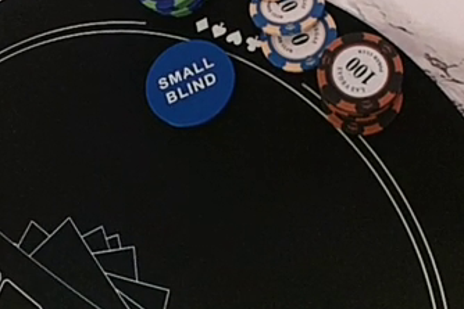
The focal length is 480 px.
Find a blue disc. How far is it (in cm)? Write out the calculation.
Position in the image: (189, 86)
Opposite edges: (146, 83), (234, 83)
Size in the image = 234 - 146 = 88 px
True size ≈ 4.8 cm
Distance = focal length · true size / size in the image = 480 · 4.8 / 88 = 26.2 cm
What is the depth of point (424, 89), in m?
0.22
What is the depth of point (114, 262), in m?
0.23
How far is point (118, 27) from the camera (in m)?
0.28
